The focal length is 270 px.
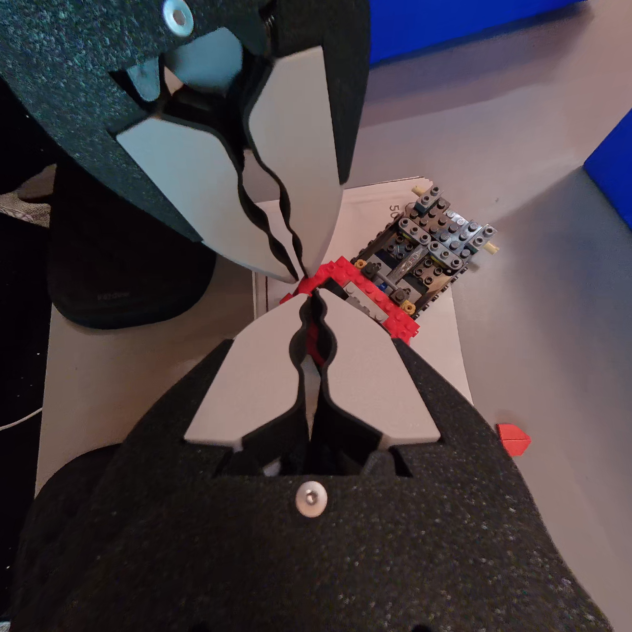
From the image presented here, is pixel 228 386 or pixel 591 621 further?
pixel 228 386

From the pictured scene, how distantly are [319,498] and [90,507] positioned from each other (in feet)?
0.149

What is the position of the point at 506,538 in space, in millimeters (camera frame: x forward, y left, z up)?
(46, -33, -38)

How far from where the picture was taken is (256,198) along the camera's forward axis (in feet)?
0.663

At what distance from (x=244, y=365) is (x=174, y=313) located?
130mm

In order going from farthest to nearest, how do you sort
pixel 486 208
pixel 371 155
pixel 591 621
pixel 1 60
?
pixel 371 155 > pixel 486 208 > pixel 1 60 > pixel 591 621

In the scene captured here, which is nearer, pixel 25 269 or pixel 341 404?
pixel 341 404

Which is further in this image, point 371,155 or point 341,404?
point 371,155

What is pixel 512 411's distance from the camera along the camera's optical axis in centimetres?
15.1

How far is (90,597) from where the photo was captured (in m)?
0.039

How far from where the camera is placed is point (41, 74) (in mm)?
63

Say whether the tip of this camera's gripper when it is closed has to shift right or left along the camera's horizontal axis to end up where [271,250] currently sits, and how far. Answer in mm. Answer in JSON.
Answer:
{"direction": "left", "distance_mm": 19}

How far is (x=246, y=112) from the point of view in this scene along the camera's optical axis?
0.078 meters

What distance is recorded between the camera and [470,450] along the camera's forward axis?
6.1 centimetres

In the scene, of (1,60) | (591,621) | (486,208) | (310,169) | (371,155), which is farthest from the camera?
(371,155)

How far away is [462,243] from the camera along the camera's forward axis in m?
0.163

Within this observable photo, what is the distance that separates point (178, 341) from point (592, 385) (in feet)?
0.835

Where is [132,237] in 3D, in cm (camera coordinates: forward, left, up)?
(18.8, 13.0, 5.6)

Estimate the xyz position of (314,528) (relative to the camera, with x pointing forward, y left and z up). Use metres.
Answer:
(0.046, 0.000, -0.037)

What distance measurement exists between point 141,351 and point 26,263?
131 millimetres

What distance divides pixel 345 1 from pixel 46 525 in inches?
10.74

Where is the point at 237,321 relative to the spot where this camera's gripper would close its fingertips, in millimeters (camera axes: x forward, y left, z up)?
(40, 53, -14)

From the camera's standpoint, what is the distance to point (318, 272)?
15.4 centimetres

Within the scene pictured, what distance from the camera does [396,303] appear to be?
6.07 inches

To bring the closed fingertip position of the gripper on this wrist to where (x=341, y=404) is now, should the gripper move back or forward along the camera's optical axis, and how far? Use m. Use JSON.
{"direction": "back", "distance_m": 0.072}

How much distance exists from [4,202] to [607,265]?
45.5 cm

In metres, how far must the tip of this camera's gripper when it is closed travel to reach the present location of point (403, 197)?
0.104
